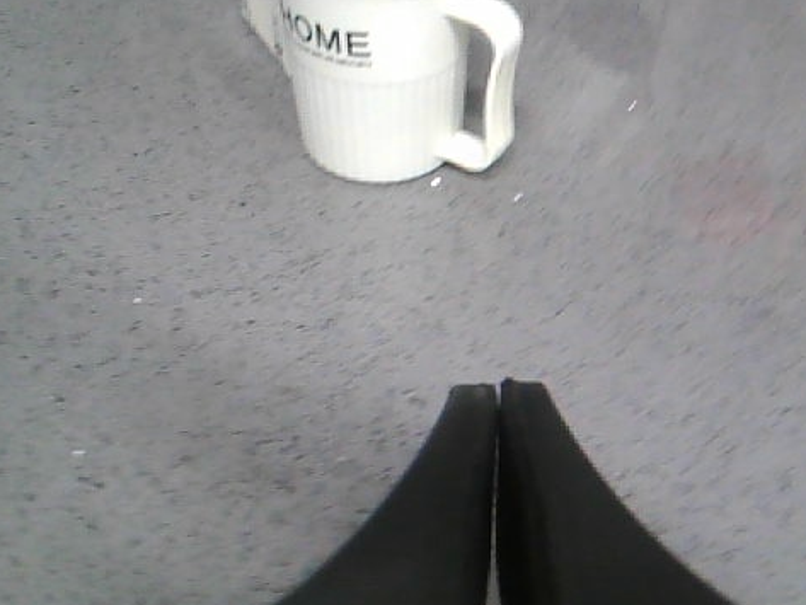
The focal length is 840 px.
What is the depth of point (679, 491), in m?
0.284
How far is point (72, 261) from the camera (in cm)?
33.9
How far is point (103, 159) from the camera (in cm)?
38.2
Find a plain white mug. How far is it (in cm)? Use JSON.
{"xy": [382, 2], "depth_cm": 31.4}
